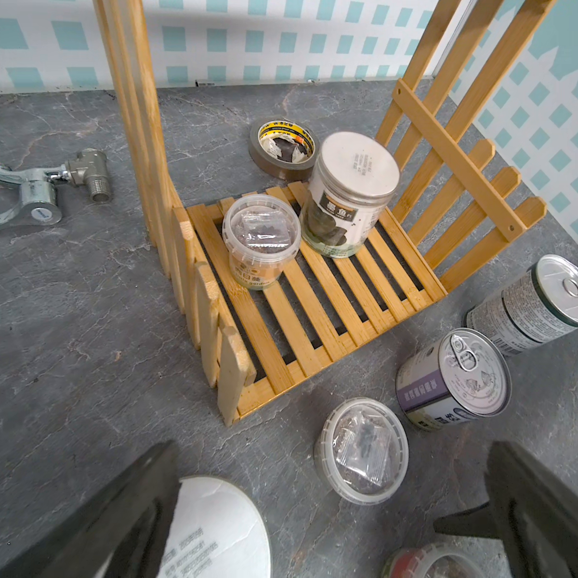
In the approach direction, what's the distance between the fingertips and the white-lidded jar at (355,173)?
~9.8 inches
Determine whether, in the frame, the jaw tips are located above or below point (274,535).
above
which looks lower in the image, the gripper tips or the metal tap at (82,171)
the gripper tips
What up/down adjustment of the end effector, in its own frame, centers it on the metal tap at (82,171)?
up by 1.3 inches
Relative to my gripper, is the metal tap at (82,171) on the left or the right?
left
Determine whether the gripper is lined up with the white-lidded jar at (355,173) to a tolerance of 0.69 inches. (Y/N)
N
